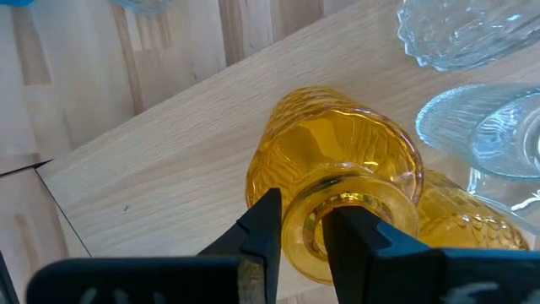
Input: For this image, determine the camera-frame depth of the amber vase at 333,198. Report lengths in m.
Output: I'd say 0.089 metres.
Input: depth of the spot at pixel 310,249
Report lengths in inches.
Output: About 3.7 inches.
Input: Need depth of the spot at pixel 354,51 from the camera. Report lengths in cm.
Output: Close to 18.7 centimetres.
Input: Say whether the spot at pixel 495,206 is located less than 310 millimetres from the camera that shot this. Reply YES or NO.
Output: YES.
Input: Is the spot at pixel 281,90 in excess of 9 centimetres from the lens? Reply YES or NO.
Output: YES.
